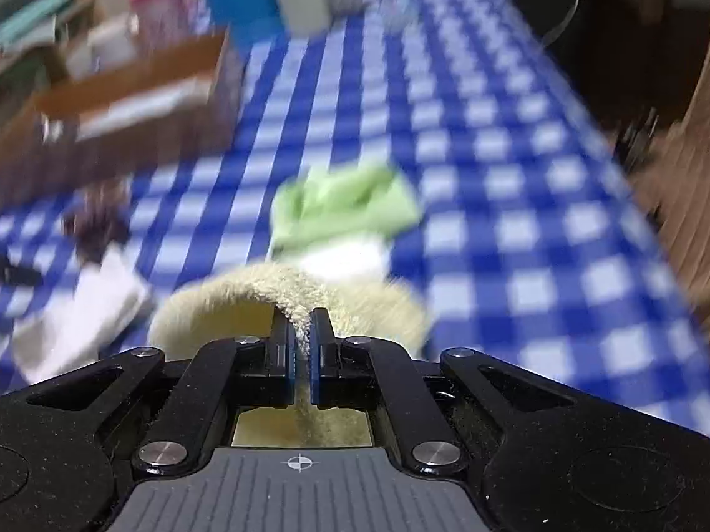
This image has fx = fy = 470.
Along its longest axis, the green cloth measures 5 inches.
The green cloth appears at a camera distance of 14 inches.
